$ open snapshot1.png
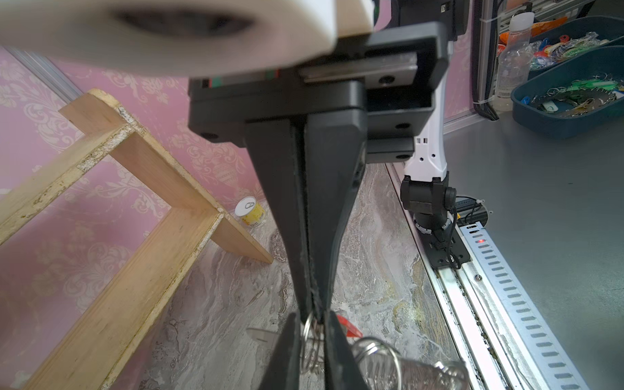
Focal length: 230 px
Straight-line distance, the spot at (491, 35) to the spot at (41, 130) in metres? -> 1.071
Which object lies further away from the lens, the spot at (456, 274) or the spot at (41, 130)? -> spot at (41, 130)
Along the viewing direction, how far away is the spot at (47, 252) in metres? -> 0.498
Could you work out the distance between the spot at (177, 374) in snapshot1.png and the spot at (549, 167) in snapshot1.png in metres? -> 0.919
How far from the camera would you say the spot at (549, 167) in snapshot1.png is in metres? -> 0.475
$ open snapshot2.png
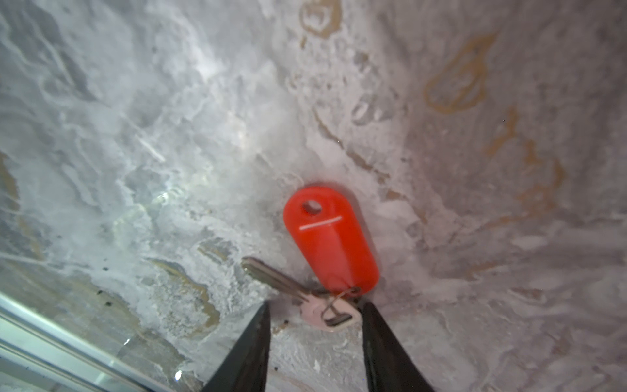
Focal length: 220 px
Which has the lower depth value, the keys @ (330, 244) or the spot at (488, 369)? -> keys @ (330, 244)
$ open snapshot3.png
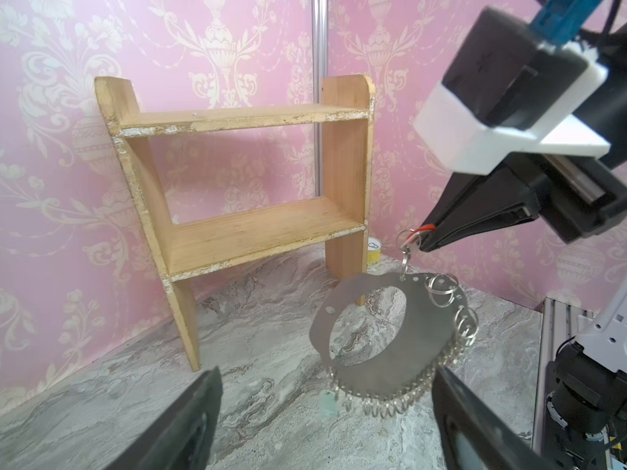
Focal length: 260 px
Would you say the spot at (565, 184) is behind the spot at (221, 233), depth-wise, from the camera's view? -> nope
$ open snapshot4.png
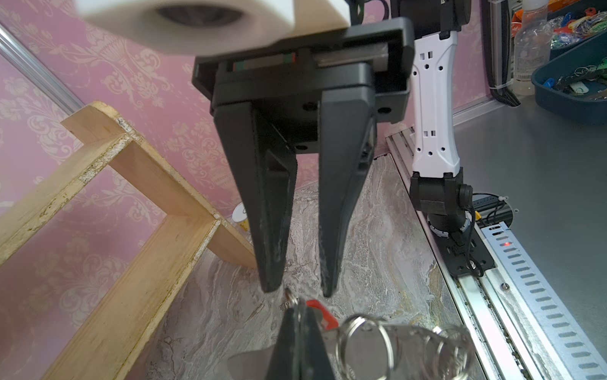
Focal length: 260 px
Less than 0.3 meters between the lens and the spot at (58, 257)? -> nope
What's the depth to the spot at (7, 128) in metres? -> 0.540
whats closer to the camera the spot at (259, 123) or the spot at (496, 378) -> spot at (259, 123)
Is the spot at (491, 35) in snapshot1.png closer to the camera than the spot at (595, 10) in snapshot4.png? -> yep
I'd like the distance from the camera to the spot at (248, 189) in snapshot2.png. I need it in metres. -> 0.066
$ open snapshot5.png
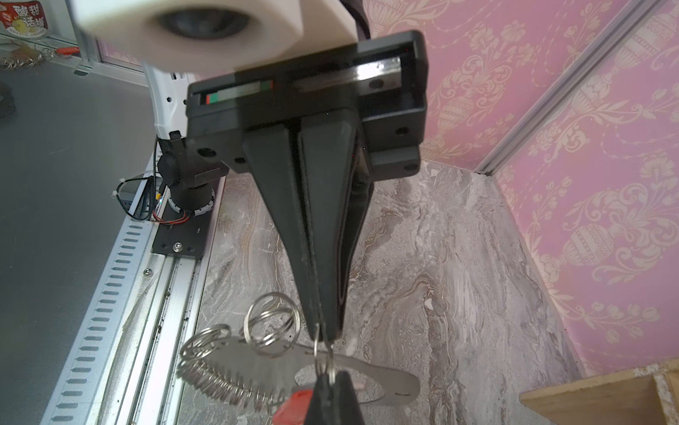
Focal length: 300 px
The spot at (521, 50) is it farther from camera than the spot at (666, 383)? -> yep
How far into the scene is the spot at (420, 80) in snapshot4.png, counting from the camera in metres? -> 0.369
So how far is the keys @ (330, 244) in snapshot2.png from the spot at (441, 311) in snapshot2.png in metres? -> 0.063
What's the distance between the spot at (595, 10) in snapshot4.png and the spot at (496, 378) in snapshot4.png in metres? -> 0.834
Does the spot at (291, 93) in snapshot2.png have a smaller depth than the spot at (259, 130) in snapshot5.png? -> yep
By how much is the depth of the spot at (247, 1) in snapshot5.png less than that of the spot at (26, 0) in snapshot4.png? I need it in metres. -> 0.462
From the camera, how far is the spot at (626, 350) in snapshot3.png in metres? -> 0.310
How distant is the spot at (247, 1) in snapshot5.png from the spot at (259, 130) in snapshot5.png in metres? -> 0.065
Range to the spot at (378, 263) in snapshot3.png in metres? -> 0.801
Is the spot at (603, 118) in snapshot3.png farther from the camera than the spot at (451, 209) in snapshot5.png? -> nope
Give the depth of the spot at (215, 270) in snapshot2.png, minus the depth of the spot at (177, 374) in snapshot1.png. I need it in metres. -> -0.449
